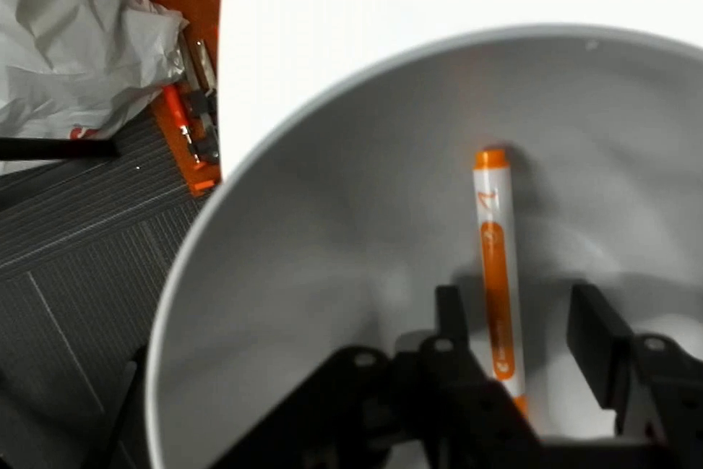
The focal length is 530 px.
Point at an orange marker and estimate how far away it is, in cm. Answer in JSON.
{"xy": [499, 274], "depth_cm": 16.1}
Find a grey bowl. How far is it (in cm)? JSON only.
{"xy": [297, 254], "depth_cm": 13.4}
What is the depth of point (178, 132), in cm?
88.1
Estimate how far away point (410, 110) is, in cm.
11.4
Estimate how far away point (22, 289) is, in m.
0.97
